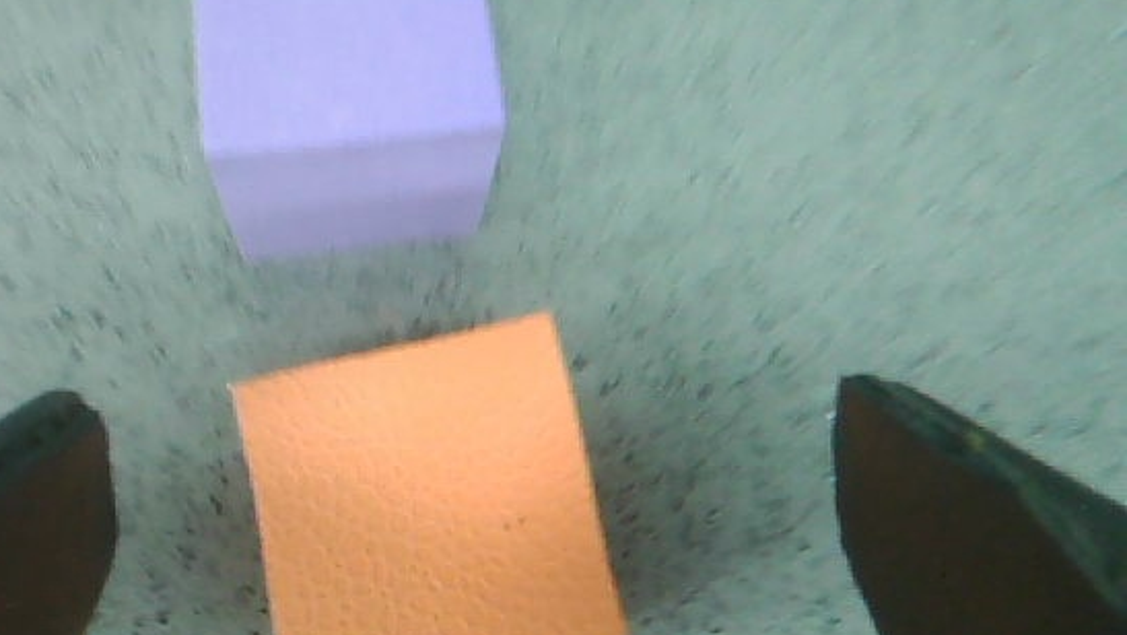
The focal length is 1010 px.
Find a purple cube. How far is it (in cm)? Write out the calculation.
Pixel: (351, 93)
Edge pixels: (198, 76), (496, 55)
Span in the image = sqrt((496 - 198)^2 + (76 - 55)^2) = 299 px
Real span: about 6.0 cm
Distance = focal length * real span / span in the image = 1010 * 6.0 / 299 = 20.3 cm
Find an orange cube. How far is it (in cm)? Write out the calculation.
Pixel: (433, 541)
Edge pixels: (264, 561), (591, 485)
Span in the image = sqrt((591 - 264)^2 + (561 - 485)^2) = 336 px
Real span: about 5.7 cm
Distance = focal length * real span / span in the image = 1010 * 5.7 / 336 = 17.1 cm
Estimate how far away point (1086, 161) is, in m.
0.279
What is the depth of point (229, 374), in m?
0.239
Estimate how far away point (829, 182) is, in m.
0.270
